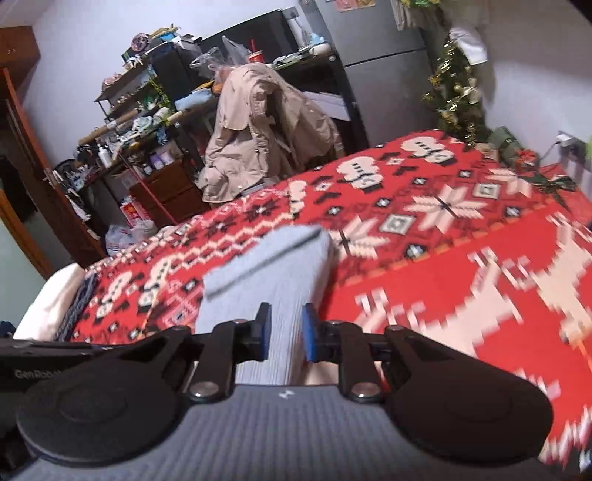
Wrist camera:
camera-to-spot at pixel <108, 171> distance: 172.1 centimetres
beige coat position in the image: <255, 136>
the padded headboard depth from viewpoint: No padded headboard in this image
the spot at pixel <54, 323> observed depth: 36.5 centimetres
